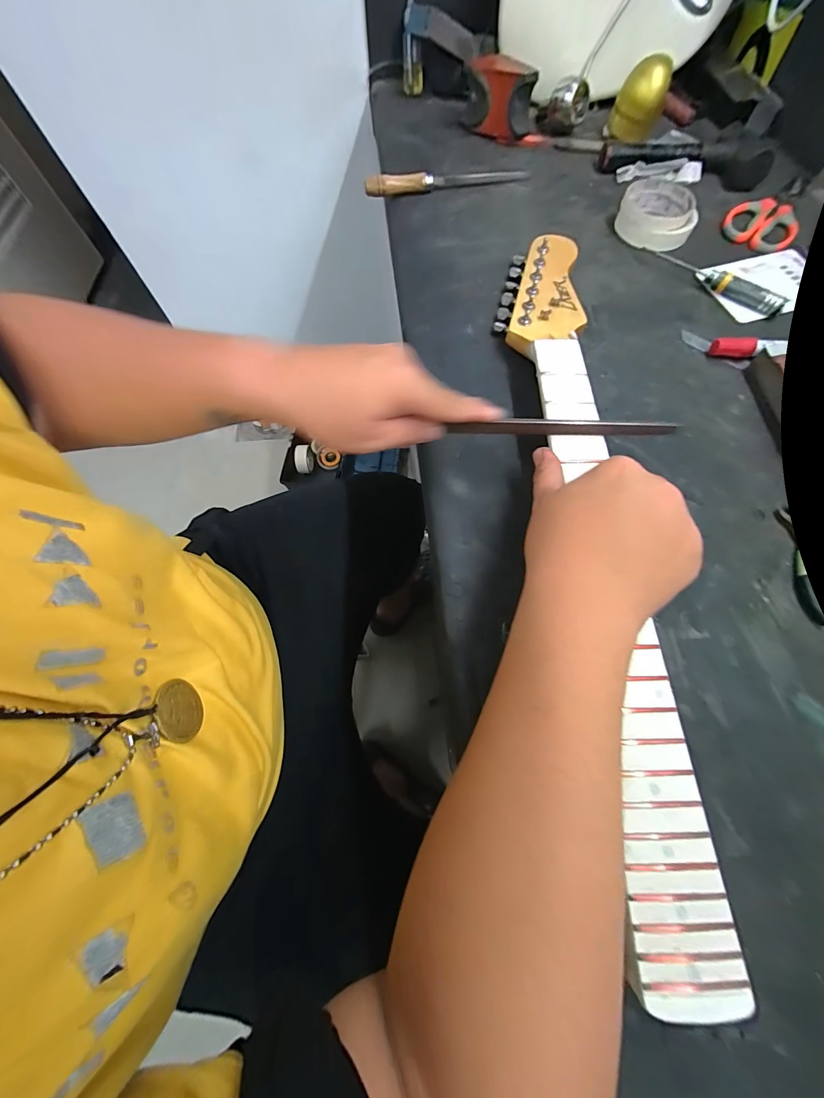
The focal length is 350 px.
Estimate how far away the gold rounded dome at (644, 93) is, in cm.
50.1
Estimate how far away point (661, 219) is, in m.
0.429
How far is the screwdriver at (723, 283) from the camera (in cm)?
40.7
